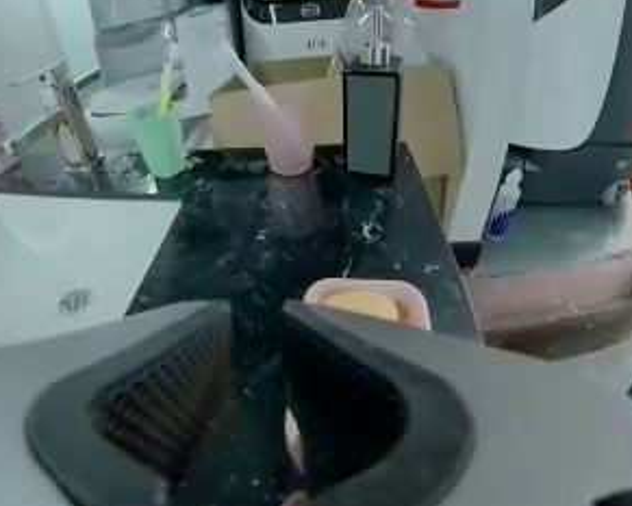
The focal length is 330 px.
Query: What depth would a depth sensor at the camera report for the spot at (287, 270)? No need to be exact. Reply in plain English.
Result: Its depth is about 31 cm.
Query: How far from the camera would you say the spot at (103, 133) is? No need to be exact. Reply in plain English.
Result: It's 93 cm away.
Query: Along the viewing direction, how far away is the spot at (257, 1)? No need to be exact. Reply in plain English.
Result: That's 96 cm.
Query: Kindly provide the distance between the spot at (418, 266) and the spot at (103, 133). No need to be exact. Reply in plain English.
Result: Close to 112 cm.
